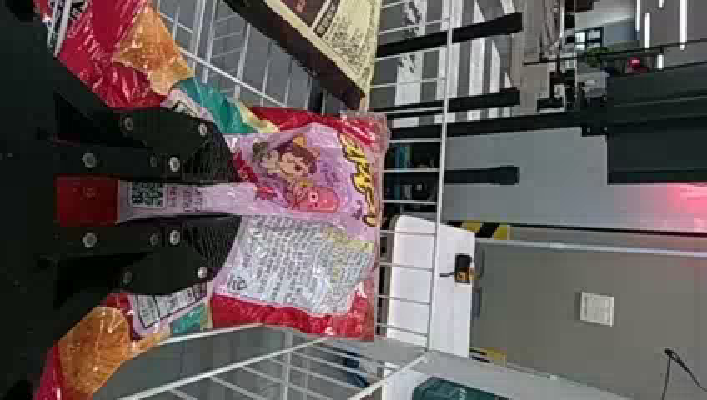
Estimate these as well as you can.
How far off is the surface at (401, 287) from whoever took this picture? From the lens, the surface at (401, 287) is about 79.5 cm away.
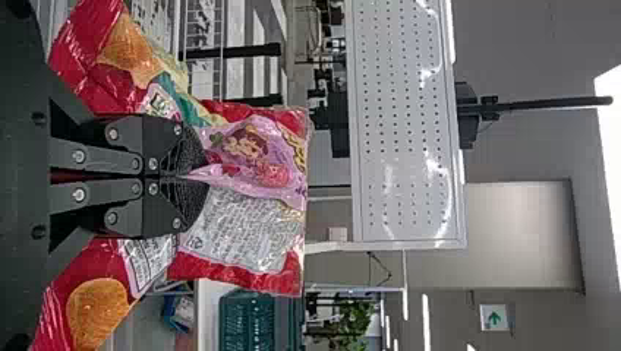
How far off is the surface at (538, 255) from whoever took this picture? From the lens, the surface at (538, 255) is about 204.9 cm away.
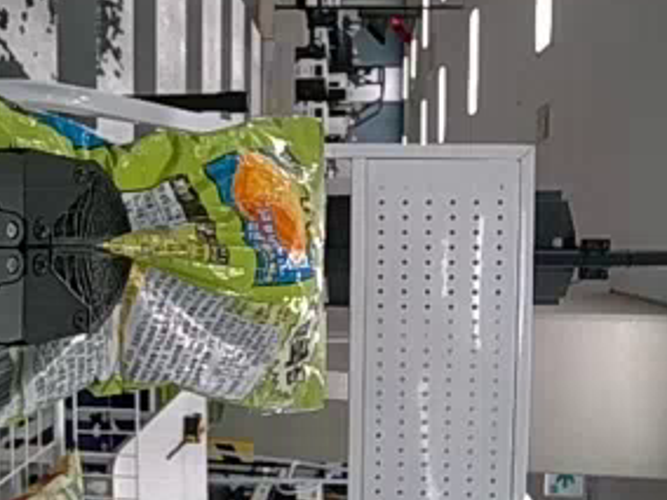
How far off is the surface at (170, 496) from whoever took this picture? From the lens, the surface at (170, 496) is about 127.2 cm away.
